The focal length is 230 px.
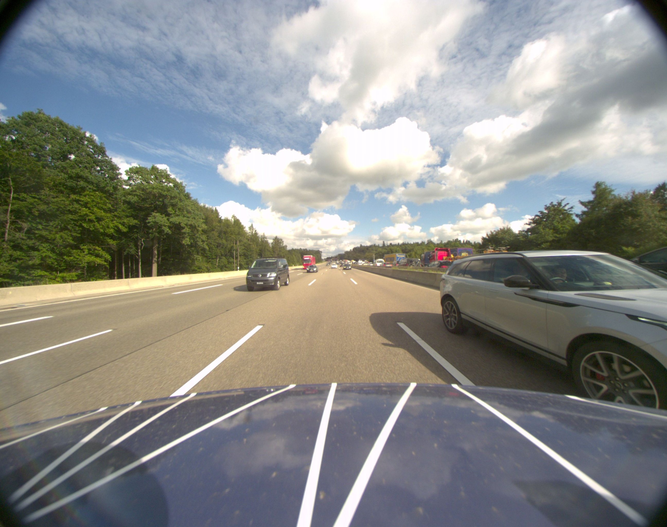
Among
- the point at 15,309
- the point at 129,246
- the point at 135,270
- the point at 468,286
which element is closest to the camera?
the point at 468,286

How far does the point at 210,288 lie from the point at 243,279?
10447 mm

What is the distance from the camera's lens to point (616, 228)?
29873 millimetres

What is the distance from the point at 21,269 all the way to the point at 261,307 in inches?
1625

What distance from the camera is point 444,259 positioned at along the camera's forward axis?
3625 centimetres

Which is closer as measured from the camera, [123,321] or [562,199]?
[123,321]

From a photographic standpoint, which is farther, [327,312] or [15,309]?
[15,309]

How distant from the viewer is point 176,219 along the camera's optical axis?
41862 mm

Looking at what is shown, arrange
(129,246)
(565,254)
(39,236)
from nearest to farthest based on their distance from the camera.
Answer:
(565,254)
(39,236)
(129,246)

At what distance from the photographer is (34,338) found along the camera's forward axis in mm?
5857

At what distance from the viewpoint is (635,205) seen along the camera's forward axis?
29.3 metres

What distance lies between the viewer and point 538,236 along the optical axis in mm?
39675

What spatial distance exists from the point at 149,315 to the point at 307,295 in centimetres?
658

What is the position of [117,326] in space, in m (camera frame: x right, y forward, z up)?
(-6.37, 6.86, -1.77)

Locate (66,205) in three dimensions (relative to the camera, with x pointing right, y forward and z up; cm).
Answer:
(-3526, 3075, 800)

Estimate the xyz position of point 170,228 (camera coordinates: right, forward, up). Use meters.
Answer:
(-33.14, 47.25, 7.62)

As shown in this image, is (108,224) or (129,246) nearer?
(108,224)

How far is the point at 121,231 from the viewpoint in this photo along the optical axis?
47640 millimetres

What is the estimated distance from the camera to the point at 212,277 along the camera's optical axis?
2741 centimetres

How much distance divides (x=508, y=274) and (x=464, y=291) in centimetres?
180

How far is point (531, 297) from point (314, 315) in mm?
5601

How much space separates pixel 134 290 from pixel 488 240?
6284cm

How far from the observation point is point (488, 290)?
14.3 feet
